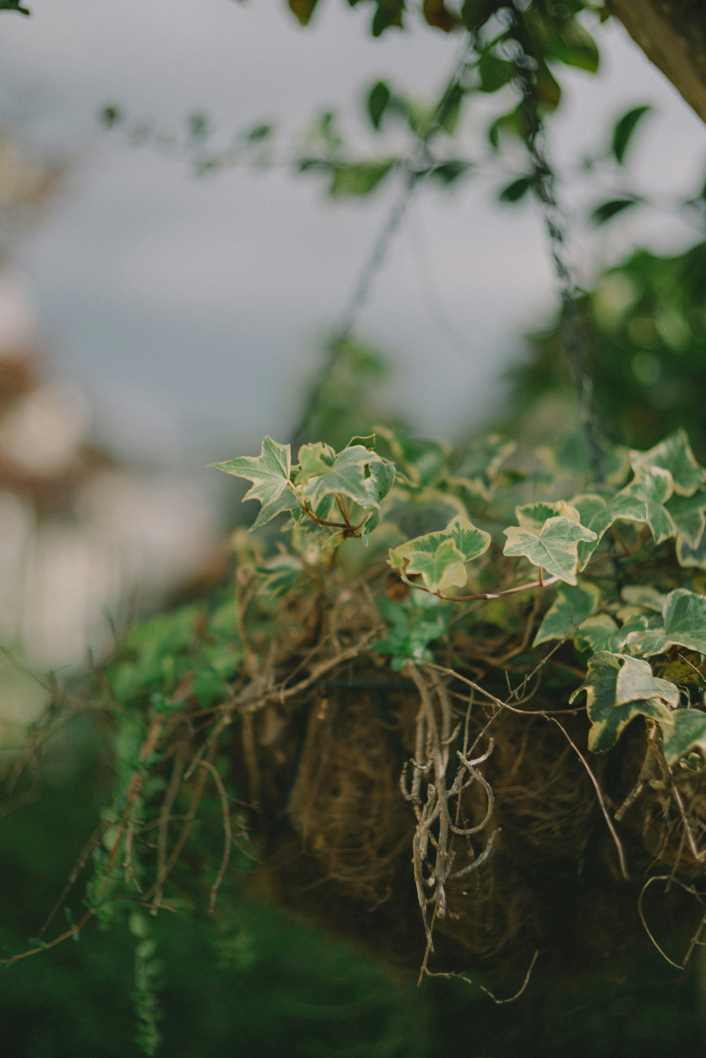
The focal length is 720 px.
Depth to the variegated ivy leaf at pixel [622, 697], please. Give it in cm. 29.9 cm
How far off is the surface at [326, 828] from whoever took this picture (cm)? 42.4 cm
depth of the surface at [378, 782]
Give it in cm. 42.0 cm
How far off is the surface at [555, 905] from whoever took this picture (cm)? 39.7 cm
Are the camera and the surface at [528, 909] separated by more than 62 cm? no
